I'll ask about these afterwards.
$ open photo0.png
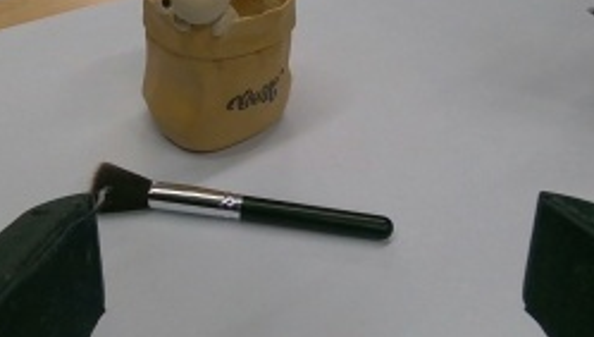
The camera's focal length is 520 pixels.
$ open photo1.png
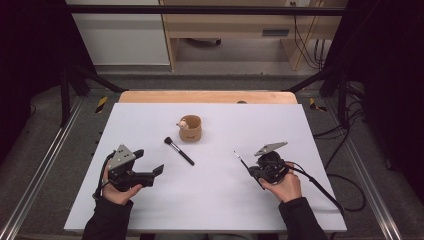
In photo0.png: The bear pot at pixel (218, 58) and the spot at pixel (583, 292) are 19.9 cm apart.
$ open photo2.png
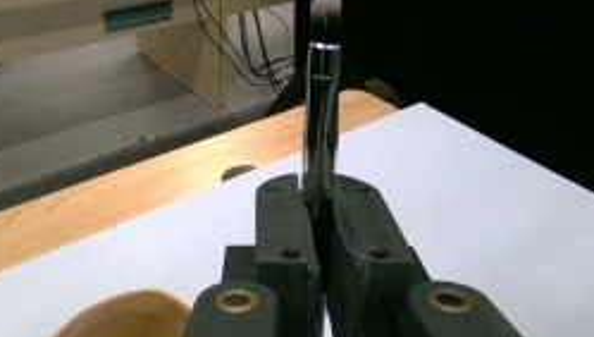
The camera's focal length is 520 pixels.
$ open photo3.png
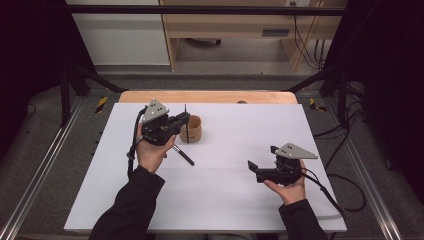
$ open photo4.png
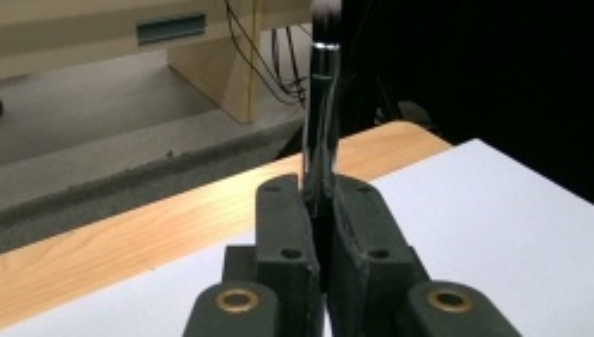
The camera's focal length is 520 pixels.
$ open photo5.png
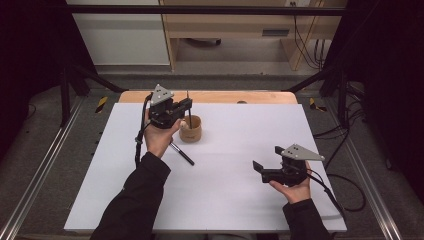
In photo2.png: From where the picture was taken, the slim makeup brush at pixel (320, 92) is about 9.5 cm away.
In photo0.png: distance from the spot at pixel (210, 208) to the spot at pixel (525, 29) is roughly 31.0 cm
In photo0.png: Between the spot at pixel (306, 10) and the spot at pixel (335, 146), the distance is 16.6 cm.
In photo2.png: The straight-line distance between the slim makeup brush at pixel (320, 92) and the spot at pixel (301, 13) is 148.5 cm.
